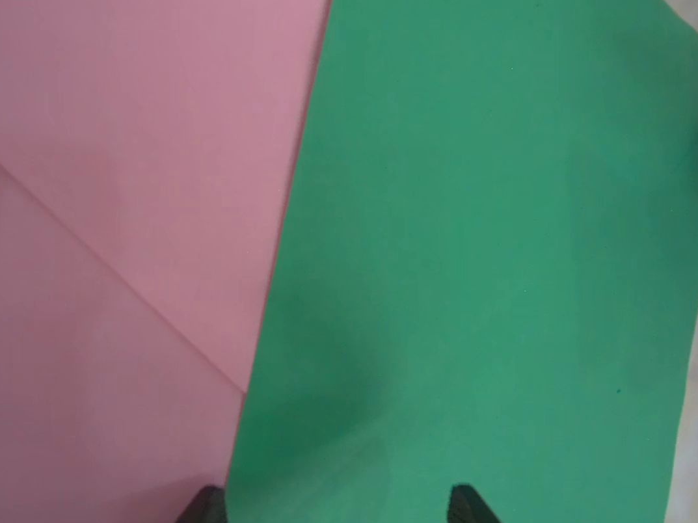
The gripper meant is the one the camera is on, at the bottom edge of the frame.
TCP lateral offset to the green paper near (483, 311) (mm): 41 right
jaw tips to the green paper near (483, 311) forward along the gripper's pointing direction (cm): 4.5
